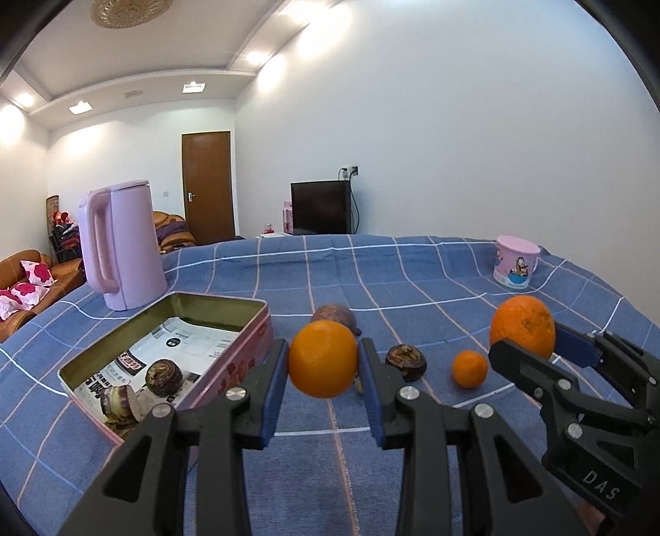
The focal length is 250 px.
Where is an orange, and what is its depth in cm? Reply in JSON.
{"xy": [324, 349], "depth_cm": 11.0}
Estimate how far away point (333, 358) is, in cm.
10.9
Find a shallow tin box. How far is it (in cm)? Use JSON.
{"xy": [221, 313], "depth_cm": 28.3}
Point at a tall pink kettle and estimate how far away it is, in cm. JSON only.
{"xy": [118, 231], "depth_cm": 29.7}
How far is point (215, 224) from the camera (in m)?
4.00
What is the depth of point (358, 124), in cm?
154.6
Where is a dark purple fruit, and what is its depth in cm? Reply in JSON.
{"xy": [340, 313], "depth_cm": 24.5}
